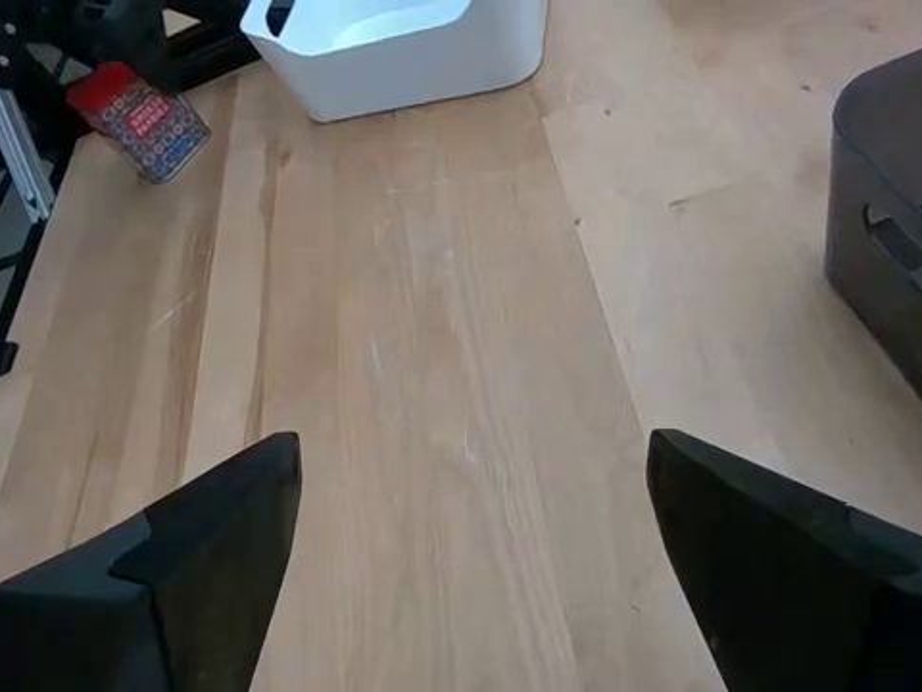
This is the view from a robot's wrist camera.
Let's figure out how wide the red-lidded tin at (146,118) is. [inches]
Looks like 2.1 inches.
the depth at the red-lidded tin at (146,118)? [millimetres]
It's roughly 473 millimetres from the lens.
